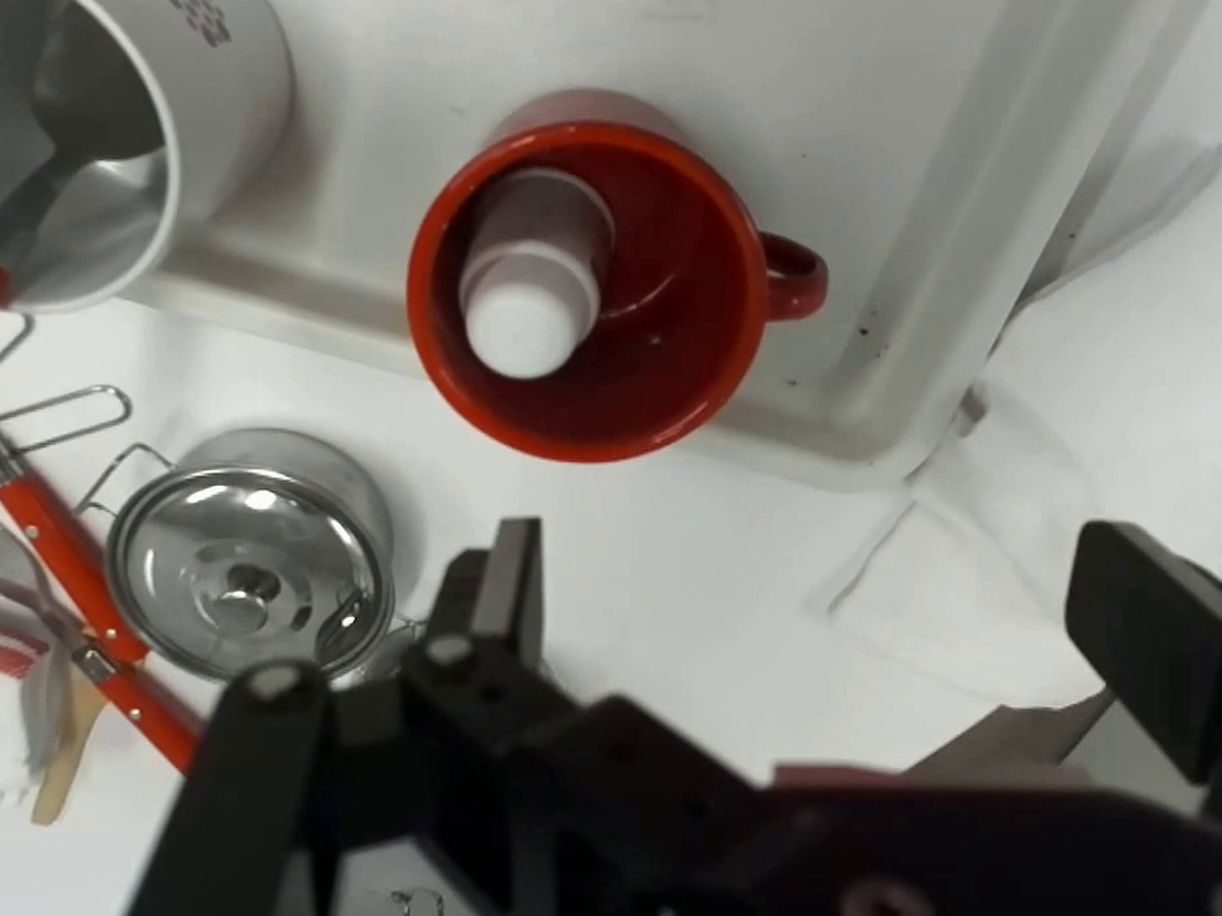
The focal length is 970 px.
Operator: Seen through the front of a slide of this image, which side holds the tray at x=891, y=93, right or left?
Robot: right
Operator: To move the tray at x=891, y=93 toward the middle of the image, do I slide it left or right?
Robot: left
